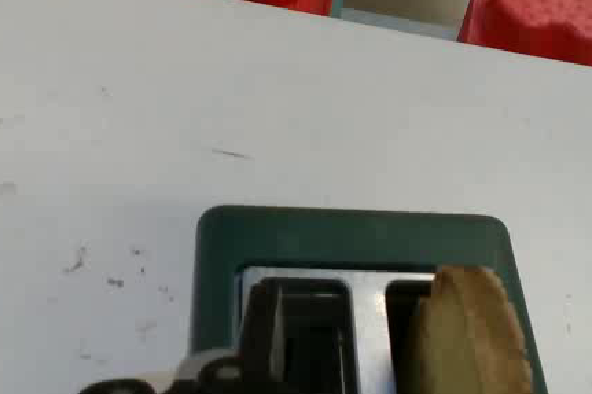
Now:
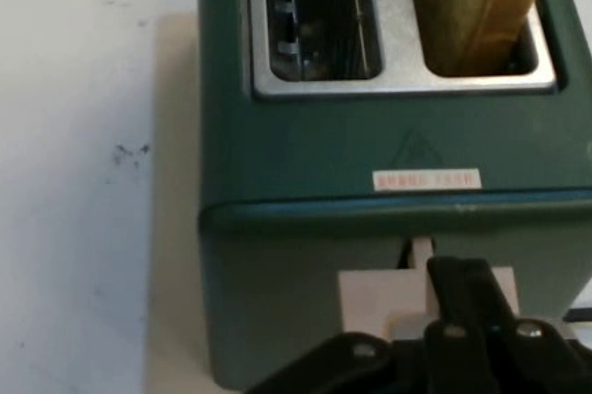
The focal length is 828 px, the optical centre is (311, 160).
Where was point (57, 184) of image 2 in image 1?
out of view
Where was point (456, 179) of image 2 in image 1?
out of view
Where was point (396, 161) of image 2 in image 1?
out of view
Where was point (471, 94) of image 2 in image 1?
out of view
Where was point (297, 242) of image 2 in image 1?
out of view
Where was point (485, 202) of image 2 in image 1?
out of view
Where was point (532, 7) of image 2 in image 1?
out of view
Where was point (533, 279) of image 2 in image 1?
out of view
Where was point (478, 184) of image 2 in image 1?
out of view
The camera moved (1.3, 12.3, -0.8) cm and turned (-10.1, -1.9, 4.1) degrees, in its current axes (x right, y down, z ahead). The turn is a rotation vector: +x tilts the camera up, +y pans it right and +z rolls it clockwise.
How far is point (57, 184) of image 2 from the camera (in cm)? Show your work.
In image 1: out of view, so can't triangulate
Depth ≈ 41.0 cm
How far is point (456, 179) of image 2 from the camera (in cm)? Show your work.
In image 1: out of view, so can't triangulate
Depth ≈ 23.7 cm
